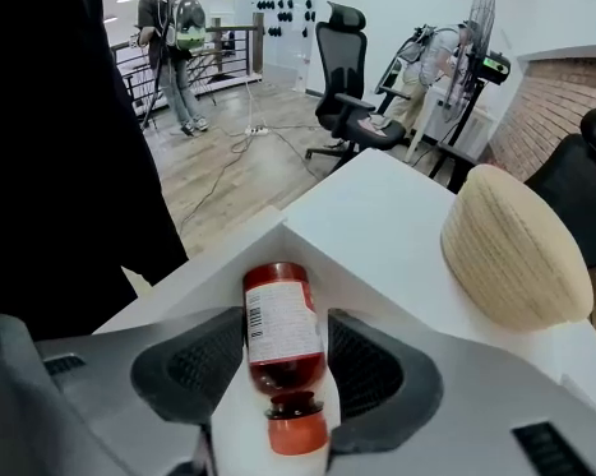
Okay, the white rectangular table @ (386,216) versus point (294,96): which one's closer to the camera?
The white rectangular table @ (386,216) is nearer.
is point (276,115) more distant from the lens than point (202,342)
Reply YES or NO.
YES.
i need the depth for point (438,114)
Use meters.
It's about 1.67 metres away.
